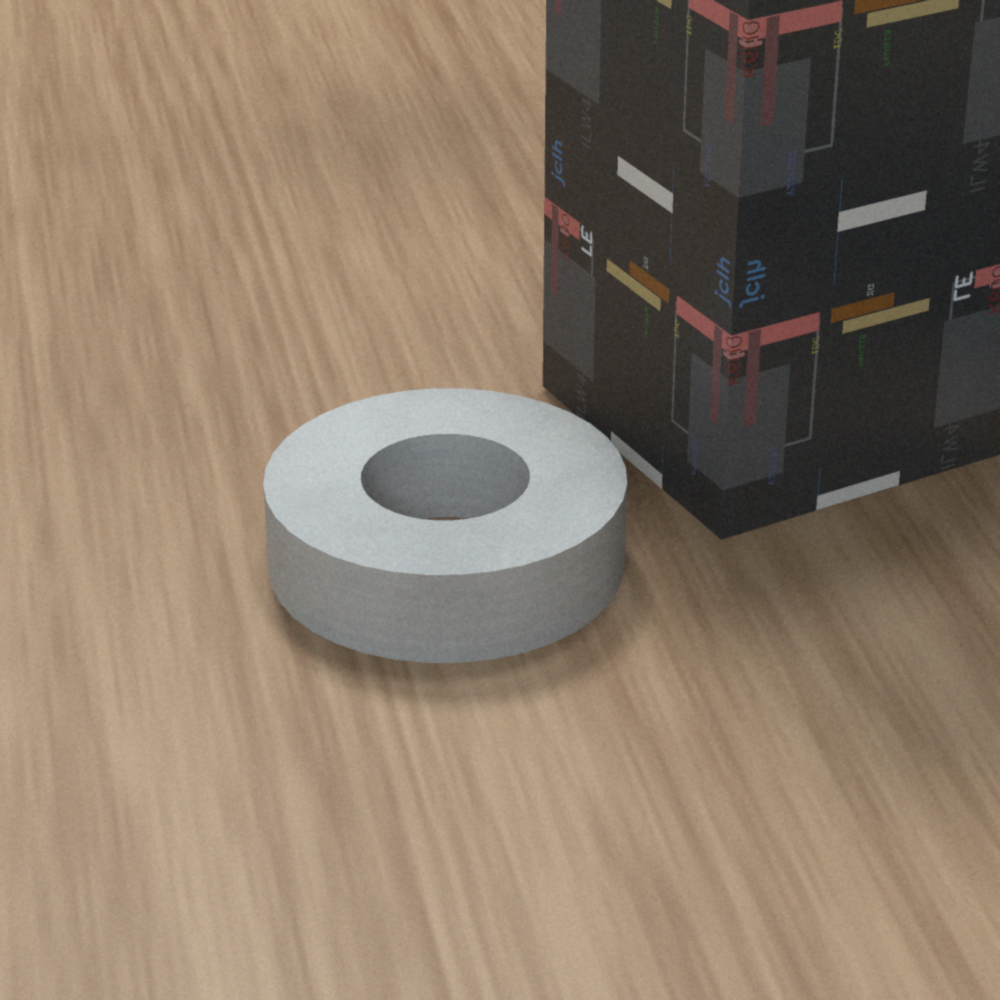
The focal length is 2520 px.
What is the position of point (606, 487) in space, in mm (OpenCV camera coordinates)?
(20, -2, 472)

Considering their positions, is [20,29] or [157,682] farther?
[20,29]

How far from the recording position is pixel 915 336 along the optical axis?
0.491m

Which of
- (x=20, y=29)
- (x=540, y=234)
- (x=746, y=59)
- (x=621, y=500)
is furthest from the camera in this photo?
(x=20, y=29)

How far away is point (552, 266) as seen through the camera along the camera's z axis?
1.722 feet

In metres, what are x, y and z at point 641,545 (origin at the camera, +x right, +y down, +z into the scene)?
(0.027, 0.009, 0.490)

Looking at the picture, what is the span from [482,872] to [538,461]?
100 millimetres

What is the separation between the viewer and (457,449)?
49.1 cm

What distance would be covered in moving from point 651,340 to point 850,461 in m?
0.046

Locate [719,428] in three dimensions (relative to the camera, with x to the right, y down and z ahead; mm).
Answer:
(42, -14, 480)

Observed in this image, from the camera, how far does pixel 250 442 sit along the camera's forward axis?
0.524 meters

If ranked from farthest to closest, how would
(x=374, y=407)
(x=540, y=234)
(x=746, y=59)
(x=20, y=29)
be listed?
(x=20, y=29) > (x=540, y=234) > (x=374, y=407) > (x=746, y=59)

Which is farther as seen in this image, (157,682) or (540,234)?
(540,234)

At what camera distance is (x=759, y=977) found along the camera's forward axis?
385 millimetres

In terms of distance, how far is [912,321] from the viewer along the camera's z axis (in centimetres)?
48.9

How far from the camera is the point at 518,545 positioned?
1.492 feet

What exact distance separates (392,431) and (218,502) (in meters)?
0.040

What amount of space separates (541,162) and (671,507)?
0.560ft

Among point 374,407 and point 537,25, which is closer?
point 374,407

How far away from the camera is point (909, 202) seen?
1.554ft

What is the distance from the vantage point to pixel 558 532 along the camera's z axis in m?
0.459

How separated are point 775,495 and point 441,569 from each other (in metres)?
0.079

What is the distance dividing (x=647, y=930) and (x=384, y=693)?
77 mm
